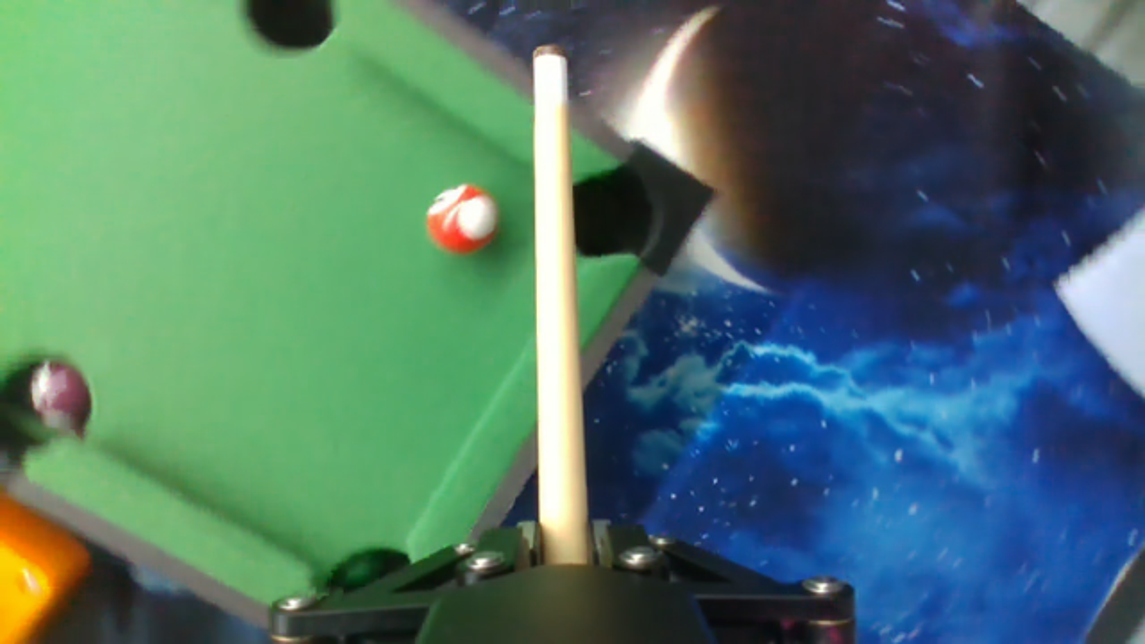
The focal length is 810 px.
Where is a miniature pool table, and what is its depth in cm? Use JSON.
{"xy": [213, 269], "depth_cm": 30.9}
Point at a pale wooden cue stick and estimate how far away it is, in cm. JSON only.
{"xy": [557, 285], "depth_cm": 18.4}
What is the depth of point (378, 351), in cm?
31.6
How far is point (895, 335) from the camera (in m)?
0.392
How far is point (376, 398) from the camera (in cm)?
31.7
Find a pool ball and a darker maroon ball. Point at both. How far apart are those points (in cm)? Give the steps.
Pool ball: pixel (462, 219), depth ~ 29.3 cm
Darker maroon ball: pixel (58, 394), depth ~ 30.9 cm
Gap across the image ~ 16.9 cm
Depth gap = 30.9 - 29.3 = 1.6 cm
Distance = sqrt(gap across the image**2 + depth gap**2) = sqrt(16.9**2 + 1.6**2) = 17.0 cm
